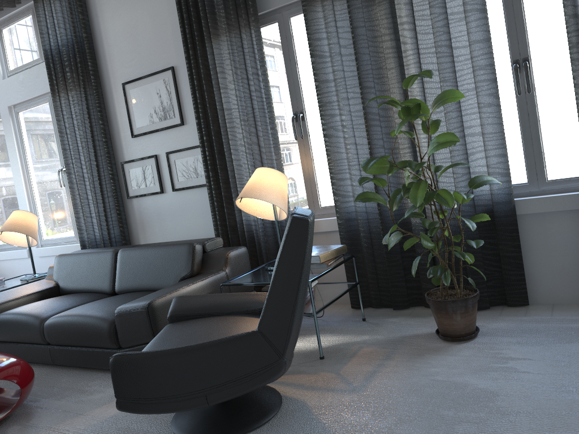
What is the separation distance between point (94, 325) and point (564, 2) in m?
2.98

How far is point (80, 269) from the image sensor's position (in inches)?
147

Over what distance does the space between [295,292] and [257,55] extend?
2094mm

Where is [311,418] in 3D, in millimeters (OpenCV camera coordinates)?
(86, 874, 1976)

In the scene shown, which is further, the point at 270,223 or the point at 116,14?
the point at 116,14

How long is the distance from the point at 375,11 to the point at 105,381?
8.62 ft

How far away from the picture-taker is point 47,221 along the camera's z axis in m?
5.12

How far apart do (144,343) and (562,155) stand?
2461 mm

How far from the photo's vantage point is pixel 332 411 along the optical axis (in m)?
2.00

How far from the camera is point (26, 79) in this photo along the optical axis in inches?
192

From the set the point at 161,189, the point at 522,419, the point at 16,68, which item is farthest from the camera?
the point at 16,68

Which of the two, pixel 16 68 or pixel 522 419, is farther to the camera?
pixel 16 68

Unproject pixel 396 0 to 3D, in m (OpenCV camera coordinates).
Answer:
(0.63, -1.15, 2.93)

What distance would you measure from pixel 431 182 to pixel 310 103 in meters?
1.27

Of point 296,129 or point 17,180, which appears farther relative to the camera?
point 17,180

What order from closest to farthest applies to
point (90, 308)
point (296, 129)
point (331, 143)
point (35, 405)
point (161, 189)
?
point (35, 405), point (90, 308), point (331, 143), point (296, 129), point (161, 189)

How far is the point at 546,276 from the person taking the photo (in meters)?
2.80

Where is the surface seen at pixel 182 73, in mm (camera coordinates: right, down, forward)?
(-835, -961, 3907)

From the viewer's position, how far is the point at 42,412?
244 cm

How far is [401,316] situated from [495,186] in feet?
3.06

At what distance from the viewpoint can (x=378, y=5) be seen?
117 inches

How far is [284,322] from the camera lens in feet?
6.07

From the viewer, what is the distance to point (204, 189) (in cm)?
395
